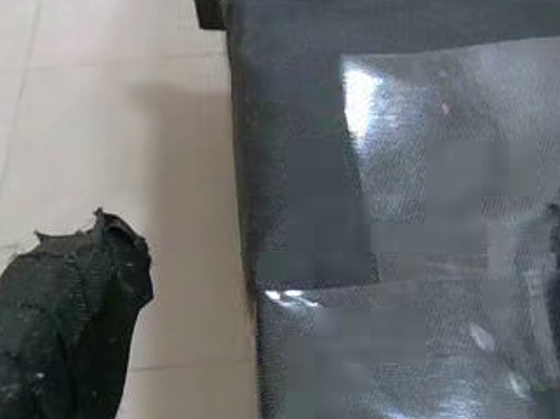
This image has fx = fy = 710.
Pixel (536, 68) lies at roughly 13.0 cm from the camera.
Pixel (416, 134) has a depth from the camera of 12.1 cm.
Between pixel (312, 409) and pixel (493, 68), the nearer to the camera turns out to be pixel (312, 409).
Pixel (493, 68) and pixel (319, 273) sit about 5.5 cm from each other.
